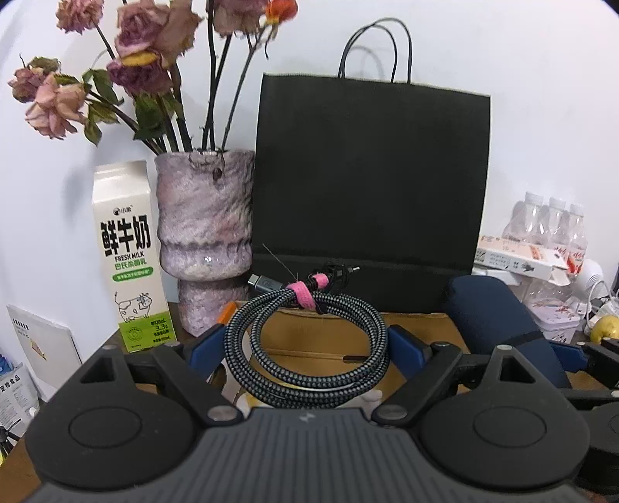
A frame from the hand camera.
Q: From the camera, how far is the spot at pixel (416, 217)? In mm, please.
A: About 284 mm
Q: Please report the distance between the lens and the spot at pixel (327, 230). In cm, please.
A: About 30.0 cm
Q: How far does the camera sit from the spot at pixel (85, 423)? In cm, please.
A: About 4.2 cm
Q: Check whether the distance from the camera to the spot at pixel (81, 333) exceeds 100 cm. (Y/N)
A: N
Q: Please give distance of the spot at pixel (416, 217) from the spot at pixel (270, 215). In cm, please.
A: About 15.2 cm
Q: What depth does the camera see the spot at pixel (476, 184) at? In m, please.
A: About 0.258 m
